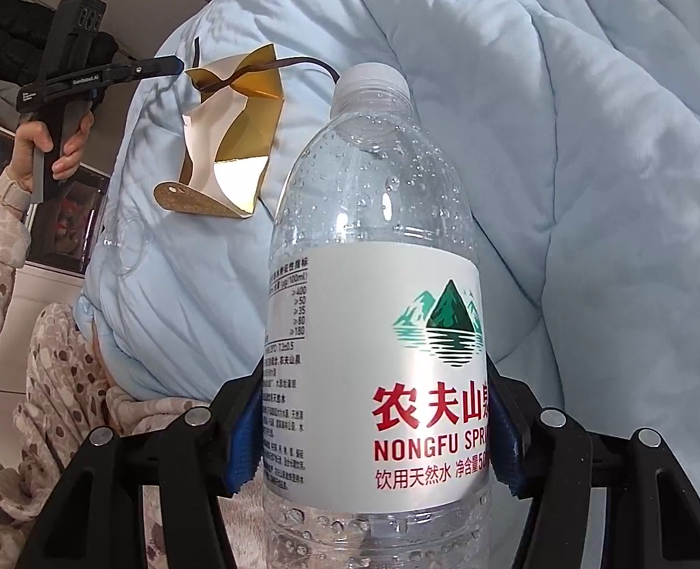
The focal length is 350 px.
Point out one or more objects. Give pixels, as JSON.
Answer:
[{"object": "clear empty water bottle", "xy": [376, 338]}, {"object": "clear round plastic lid", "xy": [125, 235]}]

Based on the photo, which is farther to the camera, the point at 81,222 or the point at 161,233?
the point at 81,222

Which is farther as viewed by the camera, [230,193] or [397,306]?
[230,193]

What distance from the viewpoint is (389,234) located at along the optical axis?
0.078m

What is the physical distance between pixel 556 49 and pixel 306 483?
0.222m

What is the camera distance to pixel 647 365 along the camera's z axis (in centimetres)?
10.8

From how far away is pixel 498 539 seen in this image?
13.6 centimetres

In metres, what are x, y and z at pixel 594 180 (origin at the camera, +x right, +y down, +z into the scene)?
(0.115, -0.048, 0.131)

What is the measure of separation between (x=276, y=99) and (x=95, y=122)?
173.6 cm

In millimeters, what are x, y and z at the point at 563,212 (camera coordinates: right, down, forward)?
(108, -36, 152)

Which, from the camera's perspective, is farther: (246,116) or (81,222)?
(81,222)

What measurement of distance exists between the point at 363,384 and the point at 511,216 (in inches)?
6.29

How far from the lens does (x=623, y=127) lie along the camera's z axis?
11.3 cm

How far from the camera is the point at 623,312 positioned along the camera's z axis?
0.122m

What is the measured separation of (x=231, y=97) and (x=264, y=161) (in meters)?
0.058

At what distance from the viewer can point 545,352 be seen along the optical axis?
17.0cm

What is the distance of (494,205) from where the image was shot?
19.4 centimetres

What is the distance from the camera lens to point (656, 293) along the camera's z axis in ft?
0.351
